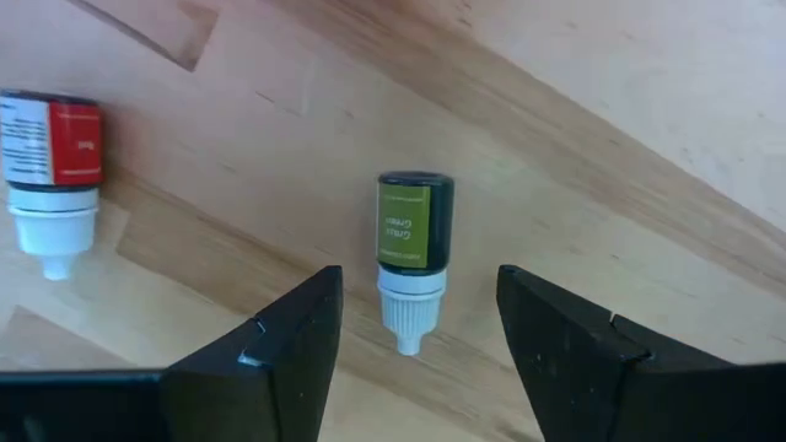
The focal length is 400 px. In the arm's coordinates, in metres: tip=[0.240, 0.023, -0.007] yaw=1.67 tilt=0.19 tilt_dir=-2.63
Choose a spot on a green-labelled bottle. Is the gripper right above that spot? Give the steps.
Green-labelled bottle: pixel (414, 233)
Where the gripper would land: (430, 288)
Offset right in the picture: about -0.004 m
Offset up in the picture: about 0.018 m
Picture right, in the arm's axes = (cos(yaw), sin(yaw)) = (cos(1.67), sin(1.67)) = (-0.099, 0.995)
Picture up, in the arm's axes = (-sin(yaw), cos(yaw)) = (-0.995, -0.099)
Move = offset right * picture right + offset up * picture up = -0.004 * (-0.099, 0.995) + 0.018 * (-0.995, -0.099) = (-0.018, -0.006) m
Goal = tip + move = (0.240, 0.023) + (-0.018, -0.006) = (0.222, 0.017) m
Distance to move = sqrt((-0.018)^2 + (-0.006)^2) = 0.019 m
Lined up (within 0.02 m)? 0.019 < 0.02, so yes
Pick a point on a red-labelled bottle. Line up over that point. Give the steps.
Red-labelled bottle: pixel (53, 145)
Where the gripper would land: (430, 288)
Offset right in the picture: about -0.090 m
Offset up in the picture: about 0.038 m
Picture right, in the arm's axes = (cos(yaw), sin(yaw)) = (cos(1.67), sin(1.67)) = (-0.099, 0.995)
Picture up, in the arm's axes = (-sin(yaw), cos(yaw)) = (-0.995, -0.099)
Move = offset right * picture right + offset up * picture up = -0.090 * (-0.099, 0.995) + 0.038 * (-0.995, -0.099) = (-0.029, -0.093) m
Goal = tip + move = (0.240, 0.023) + (-0.029, -0.093) = (0.211, -0.070) m
Distance to move = sqrt((-0.029)^2 + (-0.093)^2) = 0.097 m
Lined up before moving (within 0.02 m)? 0.097 >= 0.02, so no
